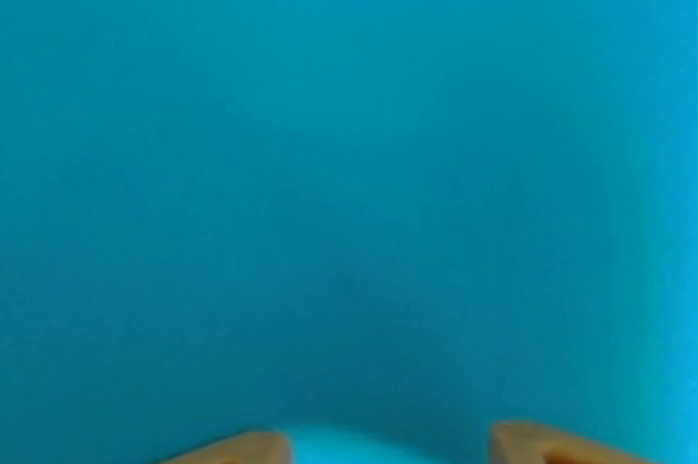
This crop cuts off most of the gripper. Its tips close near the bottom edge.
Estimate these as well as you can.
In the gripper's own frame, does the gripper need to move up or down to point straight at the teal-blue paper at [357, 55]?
up
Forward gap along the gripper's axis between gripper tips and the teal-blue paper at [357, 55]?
8 millimeters
